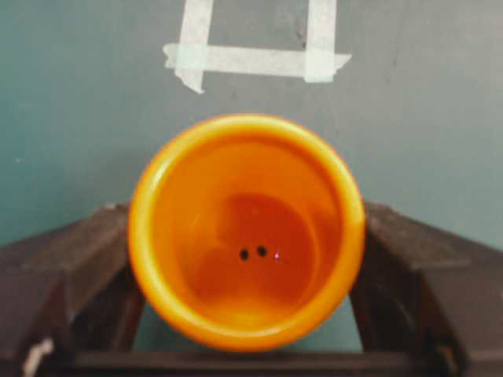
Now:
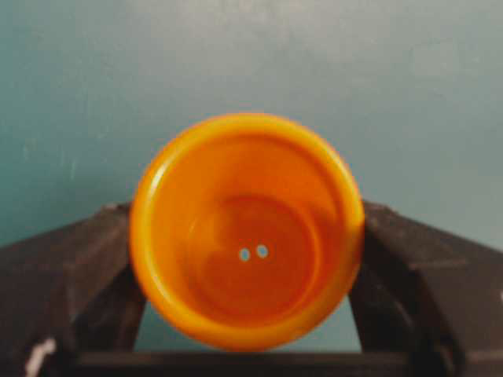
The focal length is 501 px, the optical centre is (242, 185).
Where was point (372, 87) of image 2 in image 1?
out of view
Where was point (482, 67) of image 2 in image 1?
out of view
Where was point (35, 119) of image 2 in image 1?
out of view
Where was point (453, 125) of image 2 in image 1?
out of view
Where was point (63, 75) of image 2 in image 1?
out of view
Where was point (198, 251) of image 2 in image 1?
moved
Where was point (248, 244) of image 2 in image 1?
moved
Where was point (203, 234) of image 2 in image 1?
moved
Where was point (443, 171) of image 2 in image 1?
out of view
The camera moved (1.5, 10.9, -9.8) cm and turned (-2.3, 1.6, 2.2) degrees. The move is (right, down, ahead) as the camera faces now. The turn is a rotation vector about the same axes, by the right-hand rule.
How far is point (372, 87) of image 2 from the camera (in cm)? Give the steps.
In image 1: out of view, so can't triangulate
Depth: about 23.7 cm
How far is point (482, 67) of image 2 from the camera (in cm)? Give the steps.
In image 1: out of view, so can't triangulate
Depth: about 24.1 cm
